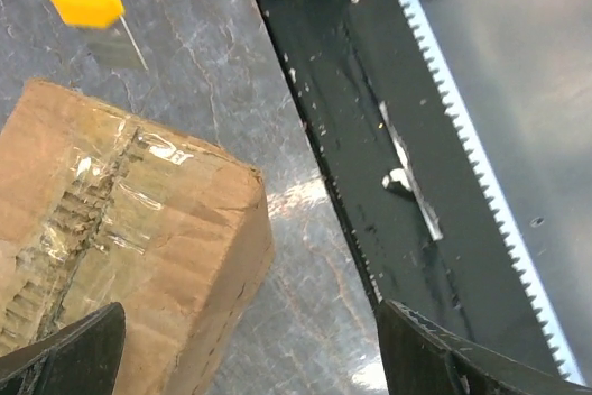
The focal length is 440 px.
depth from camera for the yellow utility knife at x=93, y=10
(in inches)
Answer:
6.3 inches
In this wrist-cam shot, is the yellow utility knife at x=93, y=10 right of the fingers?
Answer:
Nope
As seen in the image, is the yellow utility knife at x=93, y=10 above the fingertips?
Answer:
Yep
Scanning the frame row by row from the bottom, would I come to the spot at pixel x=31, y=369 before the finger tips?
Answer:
Yep
